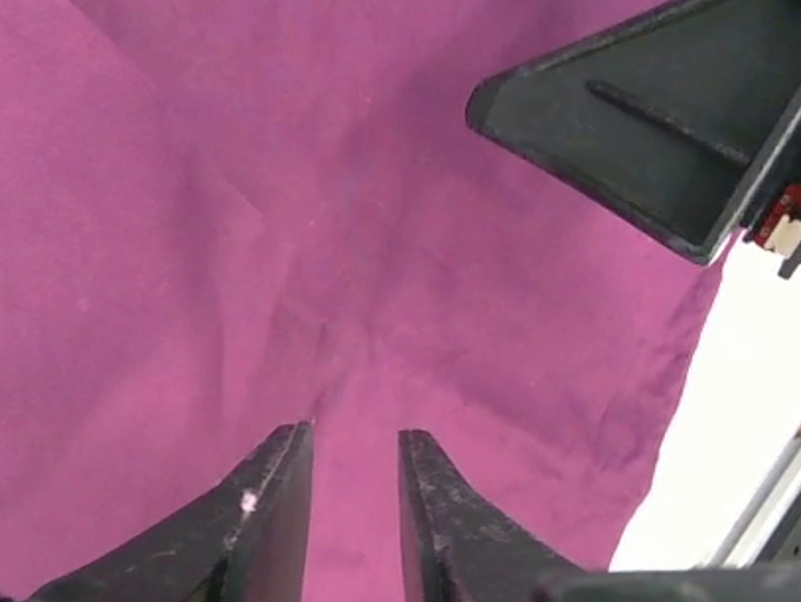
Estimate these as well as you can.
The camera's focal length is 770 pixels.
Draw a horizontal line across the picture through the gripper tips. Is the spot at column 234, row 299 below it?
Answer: No
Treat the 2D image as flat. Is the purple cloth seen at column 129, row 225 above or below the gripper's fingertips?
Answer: Above
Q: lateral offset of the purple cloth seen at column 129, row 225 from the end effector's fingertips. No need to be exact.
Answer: Left: 70 millimeters
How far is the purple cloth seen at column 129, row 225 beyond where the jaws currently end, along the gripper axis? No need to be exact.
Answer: 95 millimeters
